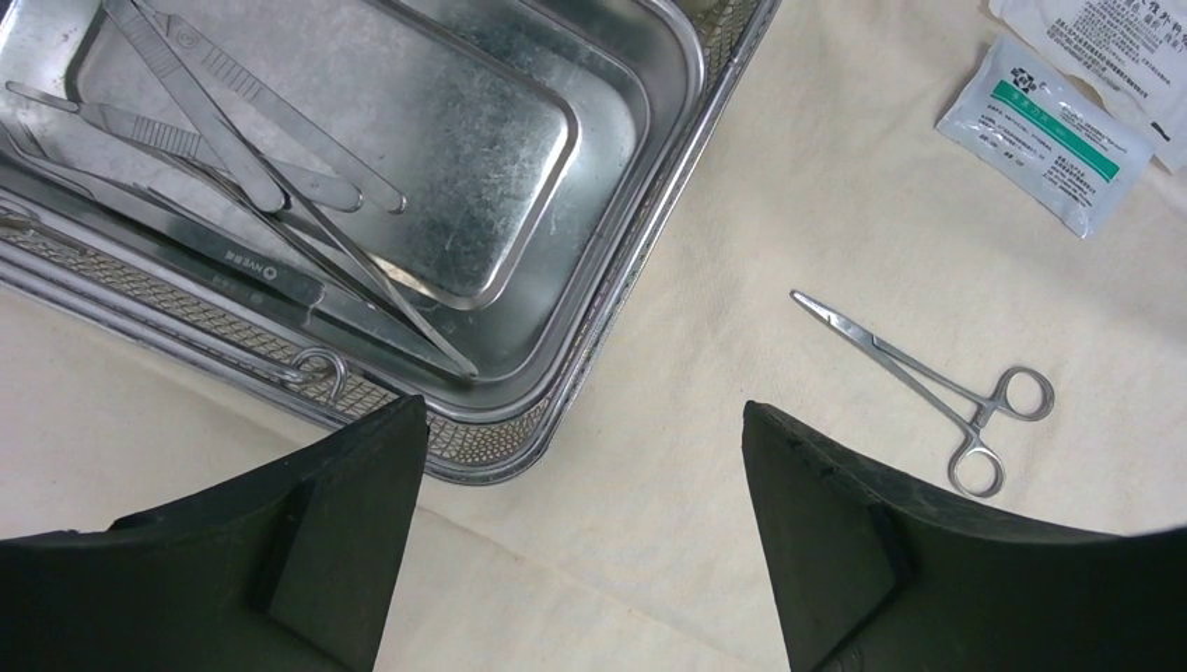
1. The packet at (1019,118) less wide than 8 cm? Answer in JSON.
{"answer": true}
